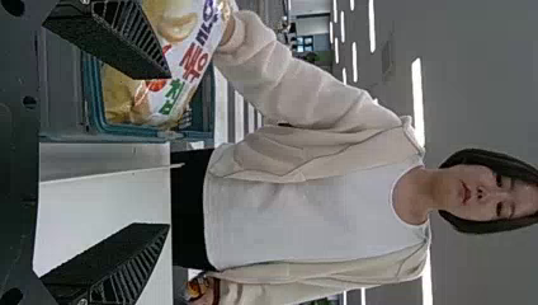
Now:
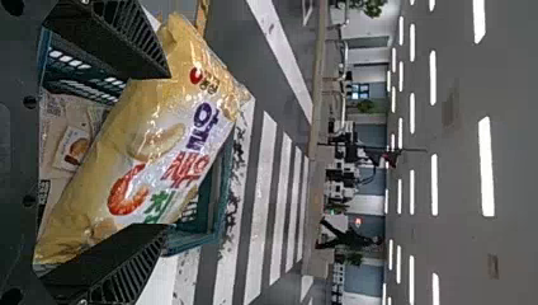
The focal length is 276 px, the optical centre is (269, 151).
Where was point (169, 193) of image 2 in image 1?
[181, 83]
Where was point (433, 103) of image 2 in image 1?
[372, 51]
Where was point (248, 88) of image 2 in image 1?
hidden
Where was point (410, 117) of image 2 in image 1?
[353, 66]
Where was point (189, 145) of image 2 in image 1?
[198, 38]
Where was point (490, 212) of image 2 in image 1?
[421, 143]
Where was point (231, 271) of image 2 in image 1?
hidden
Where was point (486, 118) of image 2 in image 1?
[418, 60]
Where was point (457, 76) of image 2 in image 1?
[393, 23]
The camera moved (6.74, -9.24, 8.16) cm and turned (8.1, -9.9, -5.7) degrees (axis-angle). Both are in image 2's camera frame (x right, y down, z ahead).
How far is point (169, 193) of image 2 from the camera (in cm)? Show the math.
In image 1: (181, 83)
Lens distortion: small
Corrected for the turn = (181, 83) rotated by (-8.1, 9.9, 5.7) degrees = (238, 119)
Parallax in y = 119 - 193 = -74 px
Pixels from centre = 119 - 151 = -32 px
Depth = (focal length × move down - pixels from centre × move ahead) / parallax = (276 × (-9.24) - (-32) × 8.16) / (-74) = (-2550.24 - (-261.12)) / (-74) = -2289.12 / (-74) = 30.9 cm
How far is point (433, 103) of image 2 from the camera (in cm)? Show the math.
In image 1: (372, 51)
Lens distortion: small
Corrected for the turn = (372, 51) rotated by (-8.1, 9.9, 5.7) degrees = (433, 100)
Parallax in y = 100 - 103 = -3 px, too small to triangulate
Depth ≈ 607.8 cm
